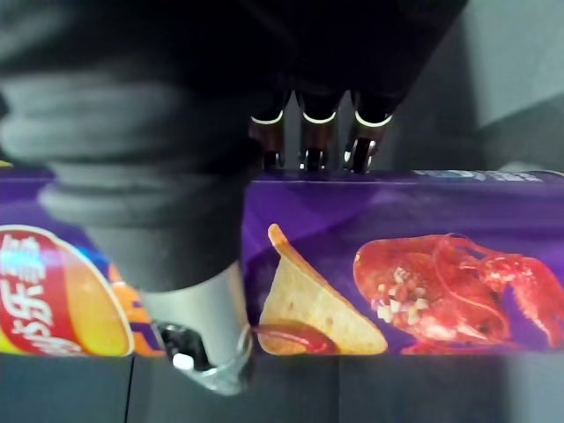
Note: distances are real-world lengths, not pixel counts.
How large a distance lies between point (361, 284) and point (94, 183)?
81 millimetres

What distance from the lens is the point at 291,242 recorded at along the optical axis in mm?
90

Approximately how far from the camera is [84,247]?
0.08 m

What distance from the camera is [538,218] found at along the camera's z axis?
9.0cm

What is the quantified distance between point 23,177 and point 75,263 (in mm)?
33

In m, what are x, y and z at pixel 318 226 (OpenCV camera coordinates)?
(0.015, 0.001, 0.090)

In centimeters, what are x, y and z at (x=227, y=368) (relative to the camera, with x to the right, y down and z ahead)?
(-1.4, 4.3, 7.8)

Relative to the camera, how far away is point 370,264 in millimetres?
91

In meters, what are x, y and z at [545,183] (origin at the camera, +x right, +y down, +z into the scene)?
(0.095, -0.013, 0.093)

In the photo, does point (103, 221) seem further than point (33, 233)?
No

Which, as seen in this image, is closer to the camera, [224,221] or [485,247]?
[224,221]

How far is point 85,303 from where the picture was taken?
88 millimetres

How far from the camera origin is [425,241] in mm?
90

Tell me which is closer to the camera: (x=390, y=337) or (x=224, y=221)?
(x=224, y=221)

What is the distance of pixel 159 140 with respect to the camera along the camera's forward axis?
0.149 ft

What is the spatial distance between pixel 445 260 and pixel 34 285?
0.448 ft

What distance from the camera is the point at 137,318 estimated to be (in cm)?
9.0

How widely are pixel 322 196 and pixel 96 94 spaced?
0.07 metres

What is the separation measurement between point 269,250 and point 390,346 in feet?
0.18

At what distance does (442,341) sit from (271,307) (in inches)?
2.43

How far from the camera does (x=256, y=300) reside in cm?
9.2
